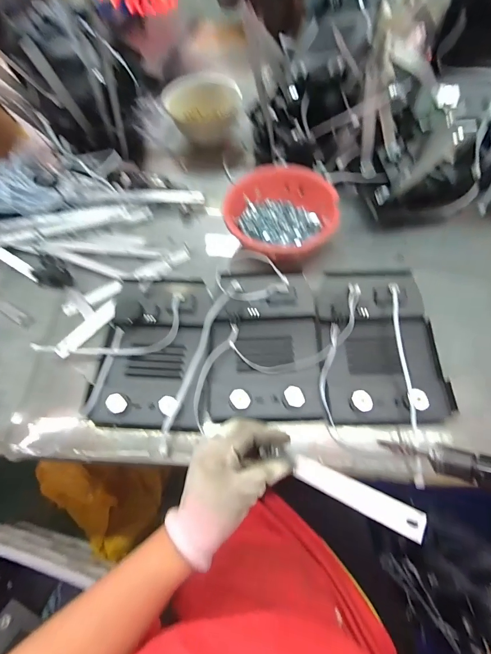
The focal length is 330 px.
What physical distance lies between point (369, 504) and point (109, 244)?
0.55m

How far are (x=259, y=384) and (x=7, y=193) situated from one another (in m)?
0.53

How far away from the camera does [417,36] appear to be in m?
0.44

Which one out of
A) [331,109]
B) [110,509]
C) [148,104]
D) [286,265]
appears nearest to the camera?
[286,265]

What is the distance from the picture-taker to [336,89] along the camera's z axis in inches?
22.70

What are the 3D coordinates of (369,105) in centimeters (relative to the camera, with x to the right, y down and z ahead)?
(19.5, -34.8, 50.9)

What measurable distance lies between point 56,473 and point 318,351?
935mm

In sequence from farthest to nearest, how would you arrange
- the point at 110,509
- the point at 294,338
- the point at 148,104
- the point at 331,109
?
the point at 110,509 > the point at 148,104 > the point at 331,109 > the point at 294,338

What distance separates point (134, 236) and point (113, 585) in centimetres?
50.7

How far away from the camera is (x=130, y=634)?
10.50 inches

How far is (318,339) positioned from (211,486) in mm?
250

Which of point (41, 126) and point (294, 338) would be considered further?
point (41, 126)

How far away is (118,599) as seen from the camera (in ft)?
0.91

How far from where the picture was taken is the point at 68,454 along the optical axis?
41.7cm

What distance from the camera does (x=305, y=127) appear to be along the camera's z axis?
0.59 meters

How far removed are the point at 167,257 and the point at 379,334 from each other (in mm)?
367

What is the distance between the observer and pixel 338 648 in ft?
0.94

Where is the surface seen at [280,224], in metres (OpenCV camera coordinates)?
(0.059, -0.173, 0.548)

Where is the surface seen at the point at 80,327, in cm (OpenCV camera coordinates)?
(-25.5, 0.0, 50.3)

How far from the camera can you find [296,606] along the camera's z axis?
1.171ft

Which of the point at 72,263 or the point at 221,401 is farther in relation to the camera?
the point at 72,263

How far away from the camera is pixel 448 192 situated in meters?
0.53

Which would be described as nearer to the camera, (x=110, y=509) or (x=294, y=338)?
(x=294, y=338)
